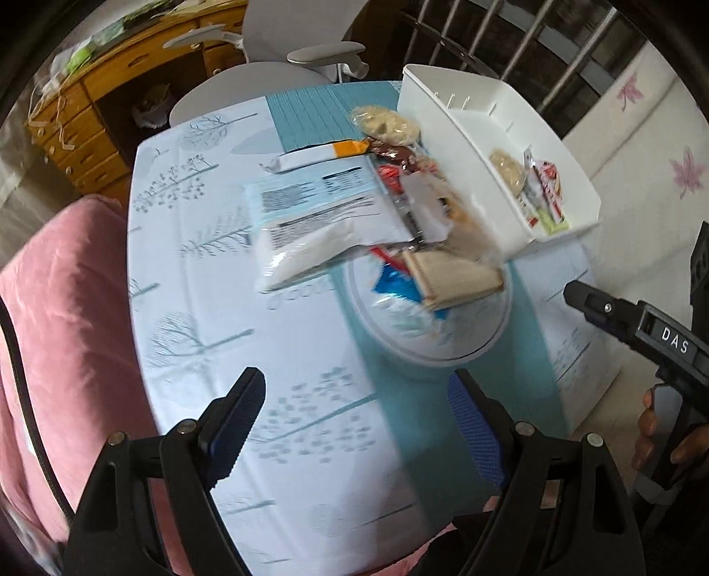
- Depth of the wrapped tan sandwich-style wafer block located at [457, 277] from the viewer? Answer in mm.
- The wrapped tan sandwich-style wafer block located at [457, 277] sits about 256mm away.
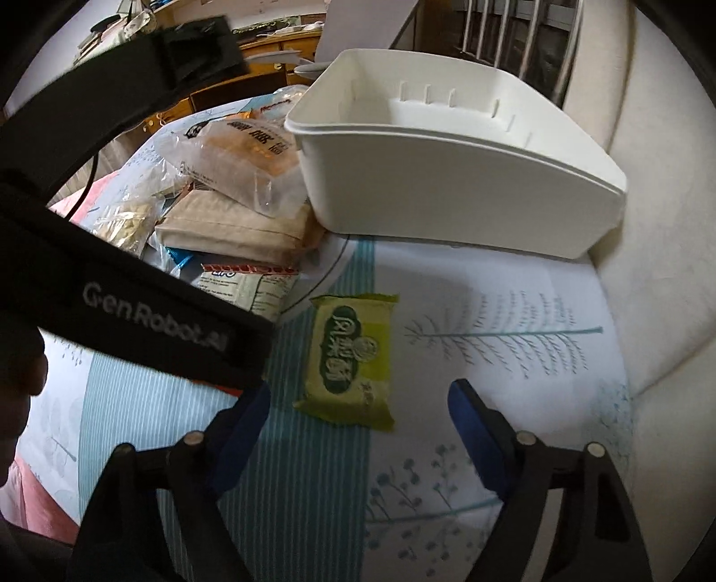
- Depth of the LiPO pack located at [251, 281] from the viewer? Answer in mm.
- The LiPO pack located at [251, 281] sits about 153mm away.
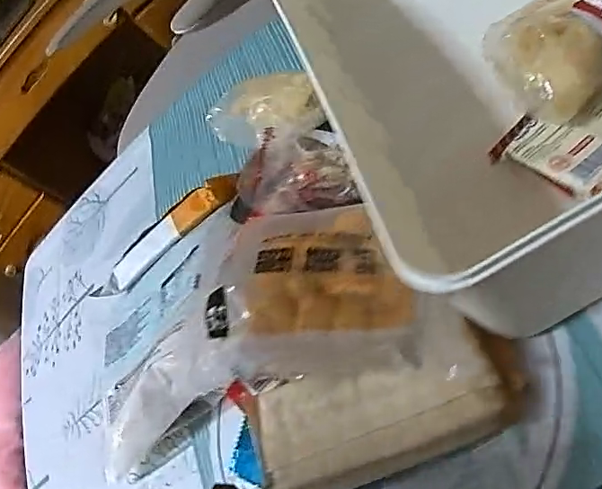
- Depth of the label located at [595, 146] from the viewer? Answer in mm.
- The label located at [595, 146] sits about 235mm away.
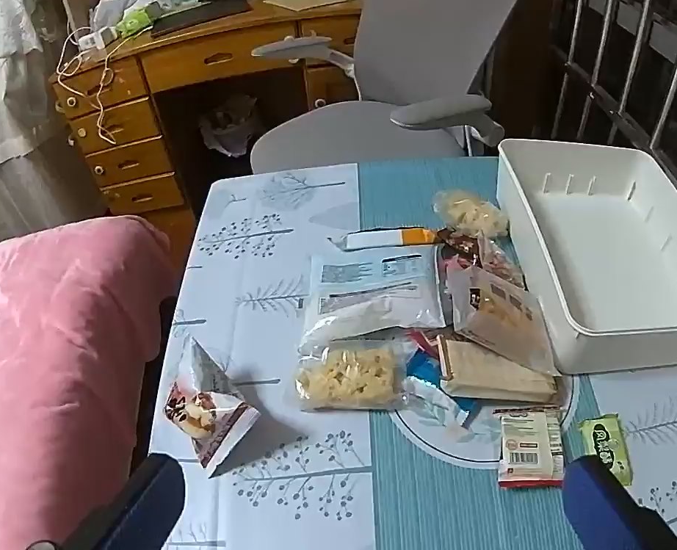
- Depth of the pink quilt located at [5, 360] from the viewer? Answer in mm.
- The pink quilt located at [5, 360] sits about 671mm away.
